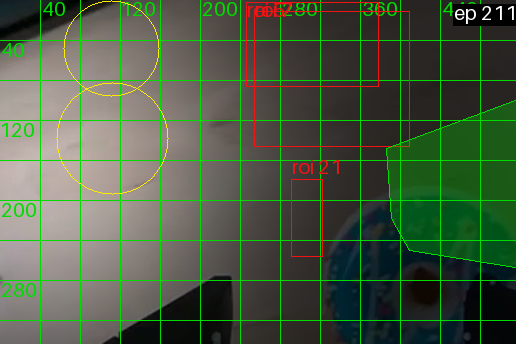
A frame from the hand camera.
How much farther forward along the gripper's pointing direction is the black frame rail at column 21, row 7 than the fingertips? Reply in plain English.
4.9 cm or so.

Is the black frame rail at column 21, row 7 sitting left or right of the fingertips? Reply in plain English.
Hmm, left.

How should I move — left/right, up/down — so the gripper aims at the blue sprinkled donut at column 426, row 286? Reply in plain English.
Approximately 2.1 cm right and 0.1 cm up.

